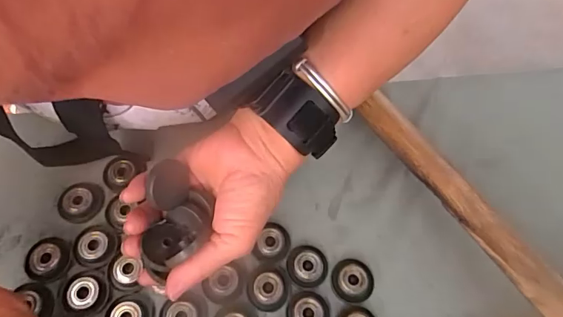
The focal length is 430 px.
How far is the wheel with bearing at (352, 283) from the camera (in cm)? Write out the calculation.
Endpoints: (352, 258), (352, 303)
Actual size ≈ 3.4 cm
Apparent size = 303 − 258 = 45 px
Depth = focal length × actual size / apparent size = 430 × 3.4 / 45 = 32.5 cm
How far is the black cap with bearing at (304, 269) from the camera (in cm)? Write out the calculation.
Endpoints: (307, 245), (307, 287)
Actual size ≈ 3.3 cm
Apparent size = 287 − 245 = 42 px
Depth = focal length × actual size / apparent size = 430 × 3.3 / 42 = 33.8 cm
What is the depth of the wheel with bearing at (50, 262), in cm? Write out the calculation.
Endpoints: (25, 259), (70, 259)
Actual size ≈ 3.4 cm
Apparent size = 70 − 25 = 45 px
Depth = focal length × actual size / apparent size = 430 × 3.4 / 45 = 32.5 cm
